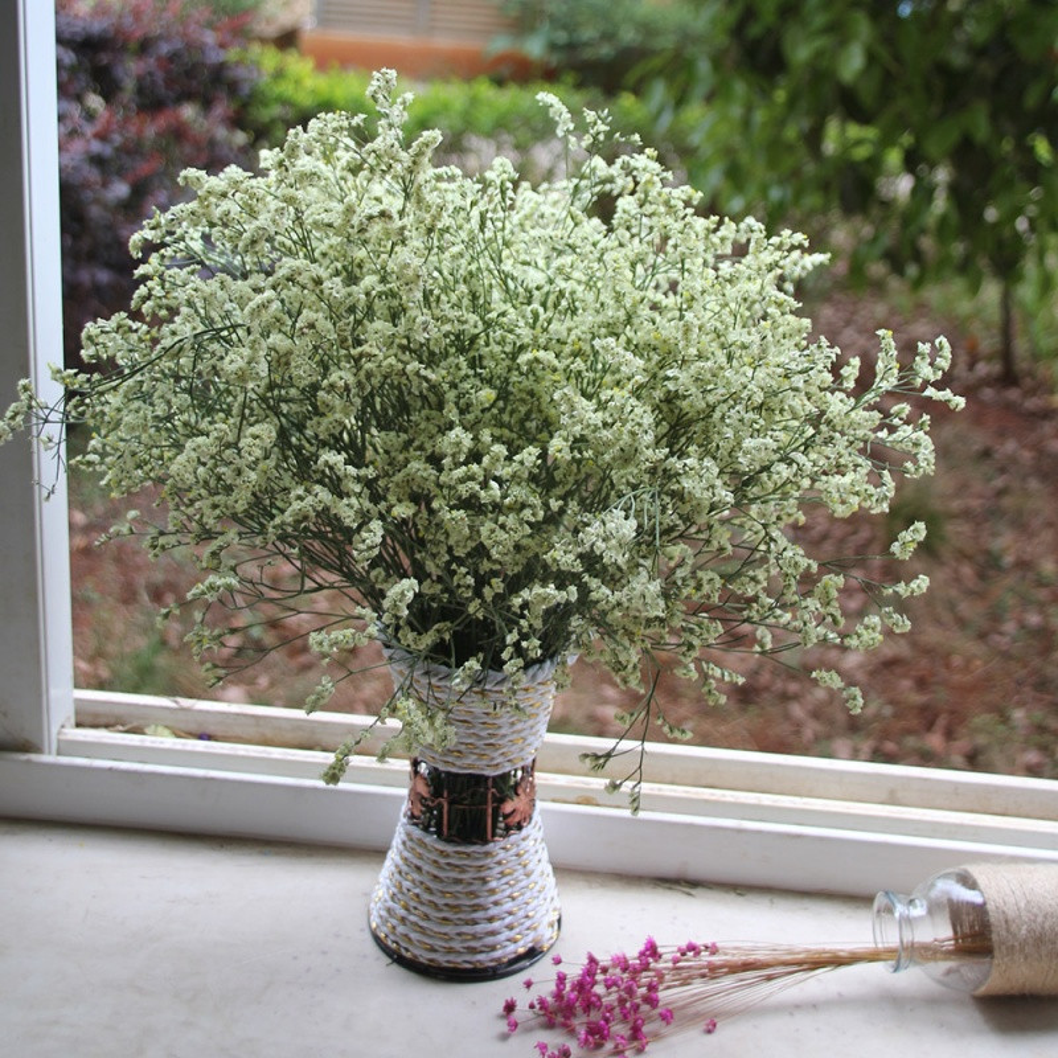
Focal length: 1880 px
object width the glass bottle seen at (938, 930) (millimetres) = 81
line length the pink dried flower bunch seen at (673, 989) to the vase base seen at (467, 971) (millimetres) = 127
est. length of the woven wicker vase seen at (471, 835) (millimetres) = 185
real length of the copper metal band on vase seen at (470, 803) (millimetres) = 76
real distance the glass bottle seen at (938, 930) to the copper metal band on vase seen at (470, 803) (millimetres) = 301
